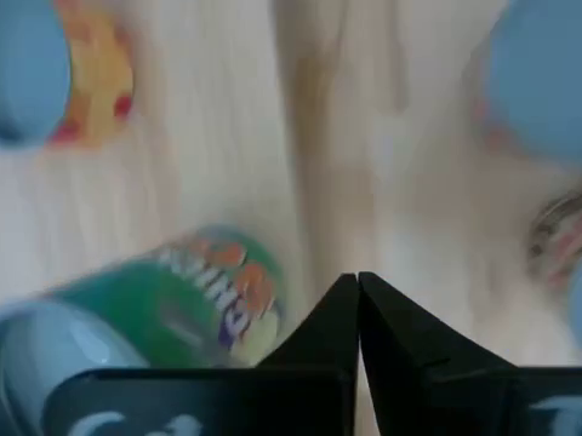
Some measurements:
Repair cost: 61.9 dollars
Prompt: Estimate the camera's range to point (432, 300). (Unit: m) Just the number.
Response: 0.194

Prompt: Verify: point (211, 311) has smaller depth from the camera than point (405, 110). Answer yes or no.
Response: Yes.

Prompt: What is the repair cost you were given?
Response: The repair cost is 61.9 dollars.

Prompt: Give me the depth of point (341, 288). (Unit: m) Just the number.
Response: 0.092

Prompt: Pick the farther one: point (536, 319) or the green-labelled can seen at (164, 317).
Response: point (536, 319)

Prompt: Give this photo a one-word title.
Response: Containers

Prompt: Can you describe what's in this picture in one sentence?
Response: A blurry view over a pale wooden surface shows a green-labelled container lying on its side, a few other items with blue tops or parts around the edges, and my dark gripper at the bottom.

